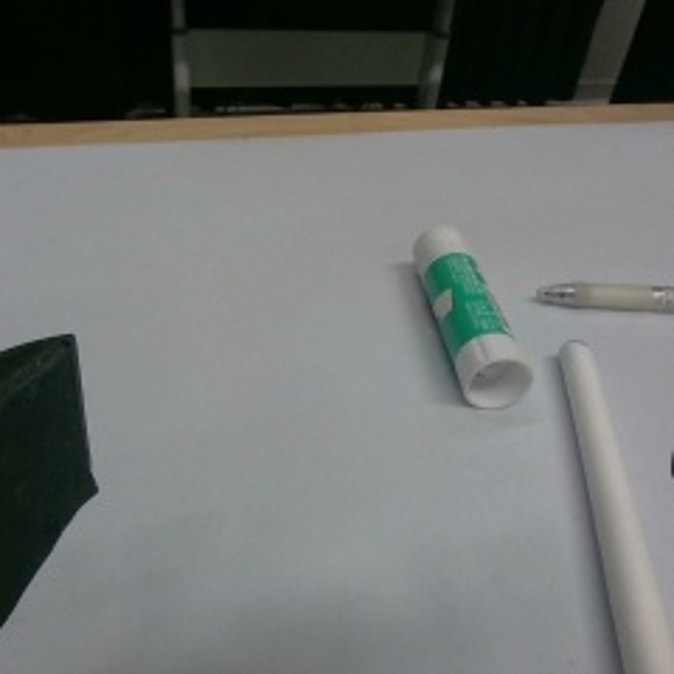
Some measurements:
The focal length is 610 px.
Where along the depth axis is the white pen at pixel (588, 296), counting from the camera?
0.280 meters
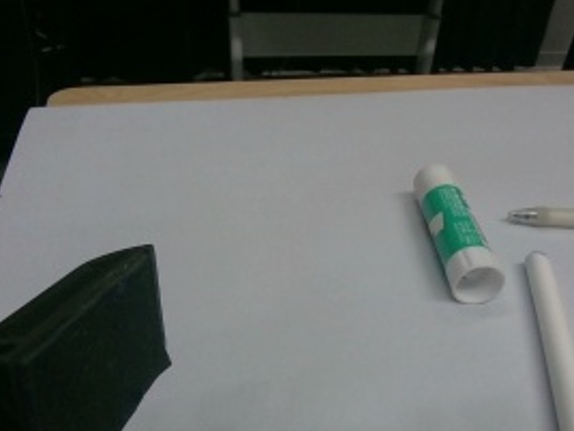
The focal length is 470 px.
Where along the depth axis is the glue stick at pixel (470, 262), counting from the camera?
0.215 meters
